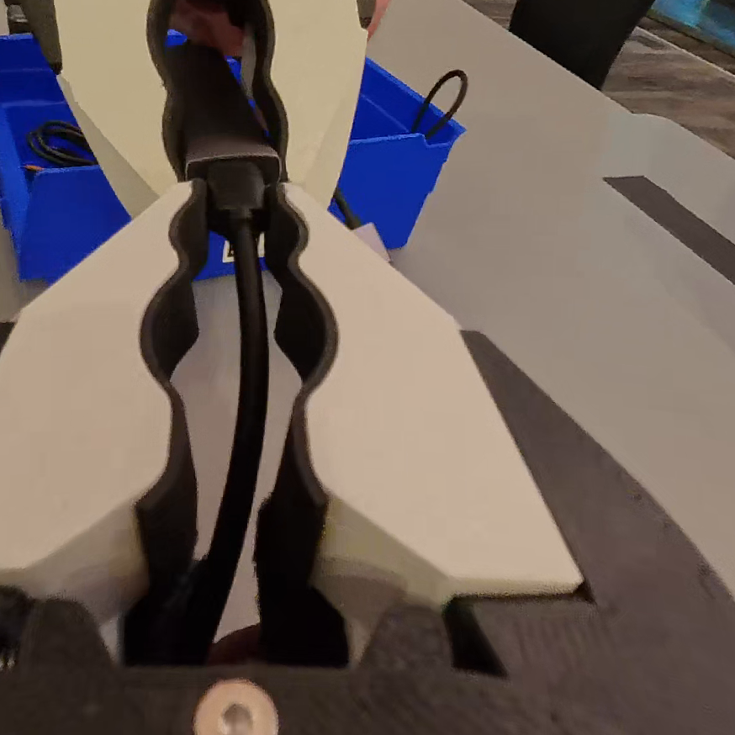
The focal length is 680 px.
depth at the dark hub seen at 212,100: 17cm
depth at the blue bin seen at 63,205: 34cm
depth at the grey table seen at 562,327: 49cm
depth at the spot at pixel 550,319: 50cm
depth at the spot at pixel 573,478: 8cm
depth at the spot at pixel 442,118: 45cm
